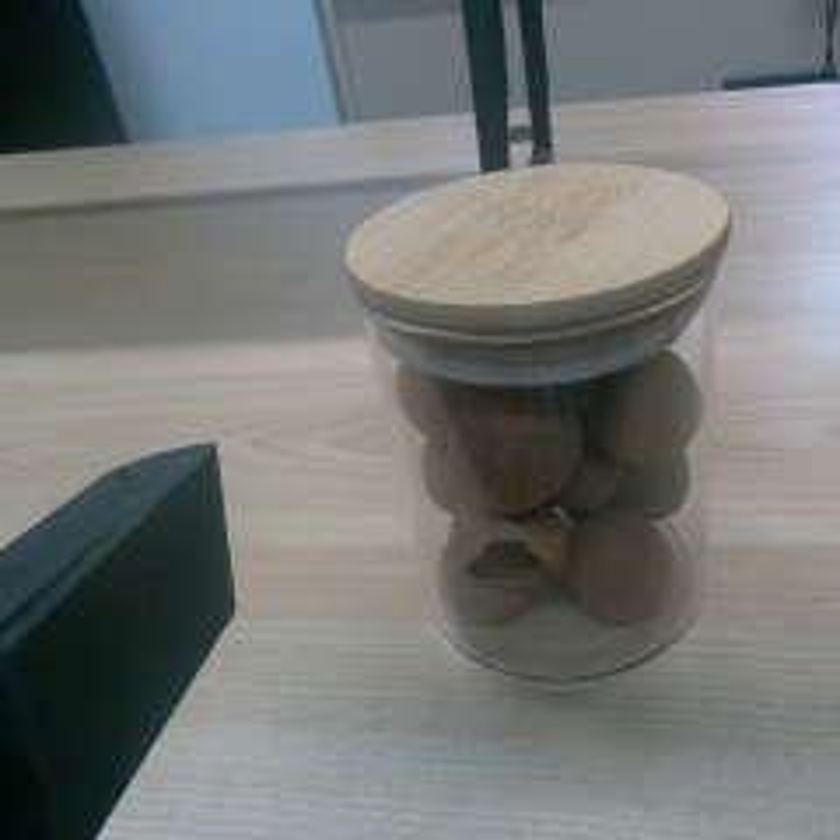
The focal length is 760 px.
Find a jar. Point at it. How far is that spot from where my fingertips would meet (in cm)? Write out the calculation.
Where the fingertips would meet: pixel (576, 464), depth: about 11.2 cm
Jar: pixel (530, 271), depth: about 12.2 cm
Forward = object depth - fingertip depth = 12.2 - 11.2 = 1.0 cm
Right of the fingertips: about -0.7 cm
Down from the fingertips: about -3.0 cm
Distance = sqrt(forward^2 + right^2 + down^2) = sqrt(1.0^2 + (-0.7)^2 + (-3.0)^2) = 3.2 cm
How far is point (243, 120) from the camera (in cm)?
166.6
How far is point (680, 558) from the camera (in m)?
0.15
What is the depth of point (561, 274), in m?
0.12
